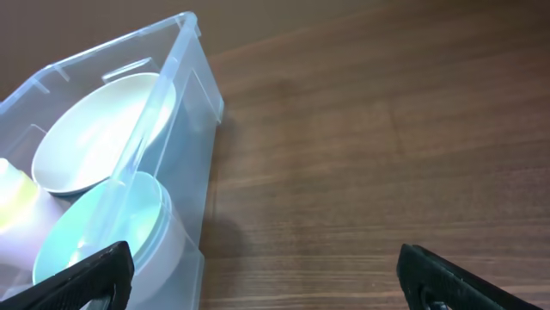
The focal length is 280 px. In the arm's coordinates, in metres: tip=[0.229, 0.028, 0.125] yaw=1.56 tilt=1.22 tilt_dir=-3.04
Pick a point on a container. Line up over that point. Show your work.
Container: pixel (159, 50)
Where the gripper would land: below the picture
Error right in the picture: about -0.182 m
Error up in the picture: about 0.339 m
Picture right, in the arm's axes = (cos(yaw), sin(yaw)) = (cos(1.56), sin(1.56)) = (0.011, 1.000)
Picture up, in the arm's axes = (-sin(yaw), cos(yaw)) = (-1.000, 0.011)
Move = error right * picture right + error up * picture up = -0.182 * (0.011, 1.000) + 0.339 * (-1.000, 0.011) = (-0.341, -0.178) m
New position = tip + move = (0.229, 0.028) + (-0.341, -0.178) = (-0.112, -0.150) m
Distance to move = sqrt((-0.341)^2 + (-0.178)^2) = 0.385 m
Lined up to begin with (within 0.02 m)? 0.385 >= 0.02, so no
